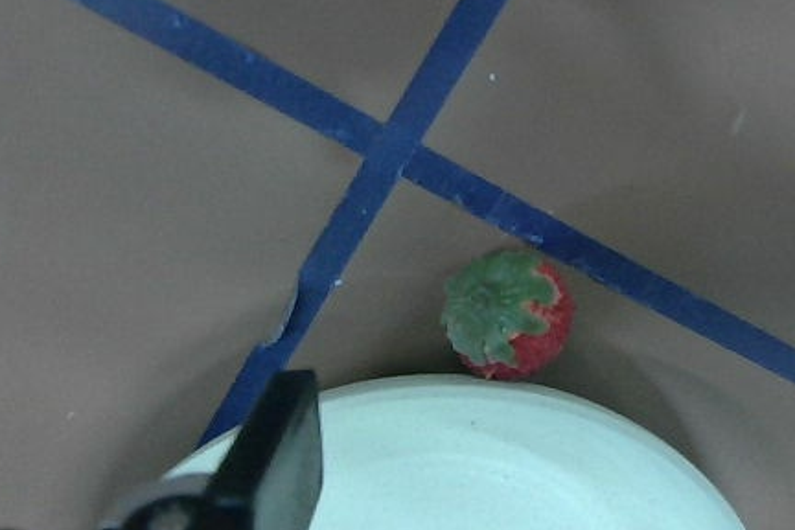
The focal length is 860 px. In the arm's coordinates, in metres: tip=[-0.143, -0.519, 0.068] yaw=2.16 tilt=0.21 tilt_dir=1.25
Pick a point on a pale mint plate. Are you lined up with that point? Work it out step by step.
Pale mint plate: at (518, 518)
Where the gripper would land: (540, 261)
Error right in the image ≈ -0.006 m
Error up in the image ≈ -0.088 m
Image right, in the arm's axes = (cos(yaw), sin(yaw)) = (cos(2.16), sin(2.16)) = (-0.556, 0.831)
Image up, in the arm's axes = (-sin(yaw), cos(yaw)) = (-0.831, -0.556)
Move = error right × image right + error up × image up = -0.006 × (-0.556, 0.831) + (-0.088) × (-0.831, -0.556) = (0.076, 0.044) m
Target = tip + move = (-0.143, -0.519) + (0.076, 0.044) = (-0.067, -0.475) m
Length of the move = √(0.076² + 0.044²) = 0.088 m
Lined up (within 0.02 m)? 0.088 ≥ 0.02, so no
